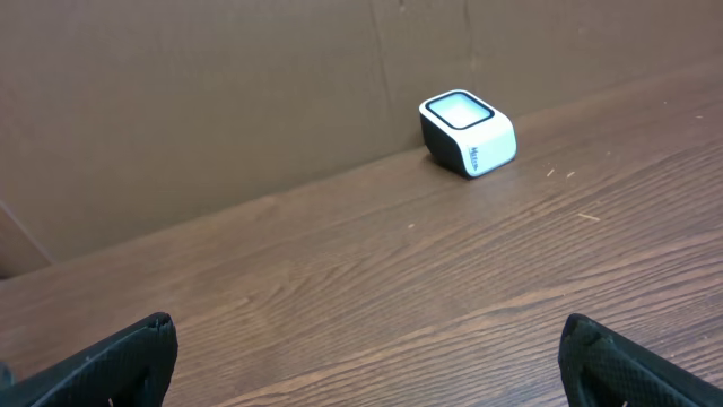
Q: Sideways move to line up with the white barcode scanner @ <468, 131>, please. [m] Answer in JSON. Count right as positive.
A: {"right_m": 0.138}
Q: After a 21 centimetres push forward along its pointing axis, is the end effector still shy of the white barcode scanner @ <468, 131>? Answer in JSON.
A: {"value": true}
